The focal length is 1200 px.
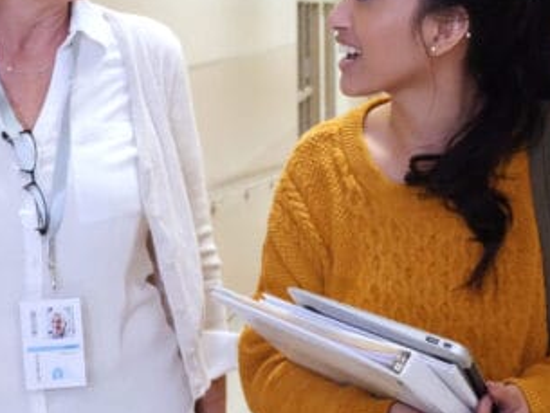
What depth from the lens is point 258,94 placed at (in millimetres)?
9111

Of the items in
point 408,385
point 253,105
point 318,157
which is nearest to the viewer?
point 408,385

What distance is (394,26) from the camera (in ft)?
5.48

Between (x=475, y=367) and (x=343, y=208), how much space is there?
32 cm

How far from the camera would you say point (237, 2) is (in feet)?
26.4

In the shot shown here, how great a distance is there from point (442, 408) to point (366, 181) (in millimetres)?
346

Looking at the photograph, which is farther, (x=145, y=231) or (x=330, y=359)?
(x=145, y=231)

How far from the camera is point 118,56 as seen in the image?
5.85 ft

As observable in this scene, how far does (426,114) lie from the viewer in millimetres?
1727

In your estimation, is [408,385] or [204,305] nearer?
[408,385]

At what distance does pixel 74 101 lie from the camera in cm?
173

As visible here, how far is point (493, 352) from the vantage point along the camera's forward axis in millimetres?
1676

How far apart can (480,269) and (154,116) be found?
0.54 metres

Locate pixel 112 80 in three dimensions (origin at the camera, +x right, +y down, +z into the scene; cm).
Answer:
(-24, -19, 177)

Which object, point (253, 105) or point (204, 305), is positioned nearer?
point (204, 305)

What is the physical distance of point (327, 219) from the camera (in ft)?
5.57

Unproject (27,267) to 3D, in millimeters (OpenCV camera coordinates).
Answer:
(-344, 85, 1652)

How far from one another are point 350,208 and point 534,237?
0.83 ft

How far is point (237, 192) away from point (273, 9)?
3.93 meters

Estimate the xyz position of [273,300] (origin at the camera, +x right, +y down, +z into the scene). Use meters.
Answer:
(0.00, 0.12, 1.56)

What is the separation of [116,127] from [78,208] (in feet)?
0.48

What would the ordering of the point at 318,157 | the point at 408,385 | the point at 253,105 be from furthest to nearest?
the point at 253,105, the point at 318,157, the point at 408,385

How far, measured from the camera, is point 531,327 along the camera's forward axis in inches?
66.0
